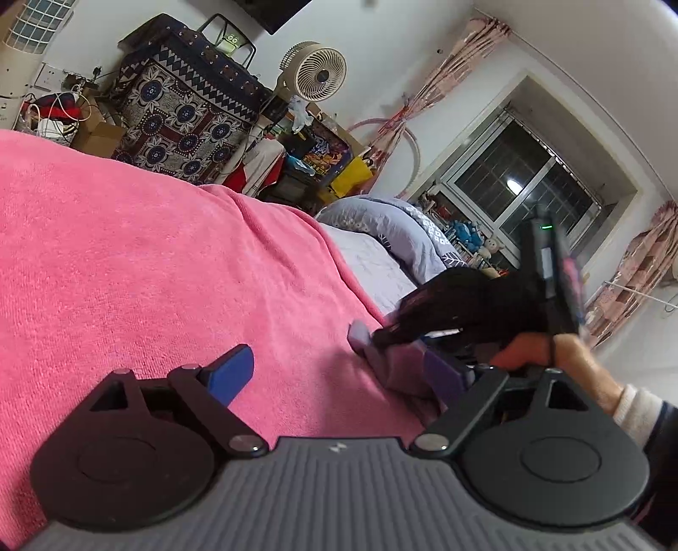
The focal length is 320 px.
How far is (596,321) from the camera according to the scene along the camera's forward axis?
176.8cm

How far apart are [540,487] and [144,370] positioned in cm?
12.8

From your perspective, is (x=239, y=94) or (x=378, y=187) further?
(x=378, y=187)

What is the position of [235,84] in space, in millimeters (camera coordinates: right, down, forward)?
(-405, -741, 1009)

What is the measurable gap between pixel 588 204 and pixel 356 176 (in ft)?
8.35

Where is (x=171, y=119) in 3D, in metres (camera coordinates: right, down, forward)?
(-0.611, -0.569, 0.924)

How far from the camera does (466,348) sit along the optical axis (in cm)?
22.0

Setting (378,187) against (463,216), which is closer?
(378,187)

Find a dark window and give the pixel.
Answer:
(521, 182)

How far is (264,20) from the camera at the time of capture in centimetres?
101.0

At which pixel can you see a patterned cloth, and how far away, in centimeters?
[186, 110], 94.7 centimeters

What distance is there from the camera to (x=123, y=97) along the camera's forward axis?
72.5 cm

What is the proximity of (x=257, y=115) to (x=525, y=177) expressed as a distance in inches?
107.90

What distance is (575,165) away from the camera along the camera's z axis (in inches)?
95.35

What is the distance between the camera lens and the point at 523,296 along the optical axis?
0.19 metres

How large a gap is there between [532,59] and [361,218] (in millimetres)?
2533

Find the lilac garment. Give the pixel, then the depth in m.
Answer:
[398,368], 0.272 m

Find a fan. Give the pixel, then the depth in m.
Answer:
(318,71), 1.082 m

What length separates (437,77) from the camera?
203.8 centimetres

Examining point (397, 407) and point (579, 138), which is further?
point (579, 138)

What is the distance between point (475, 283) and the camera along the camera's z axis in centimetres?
20.5
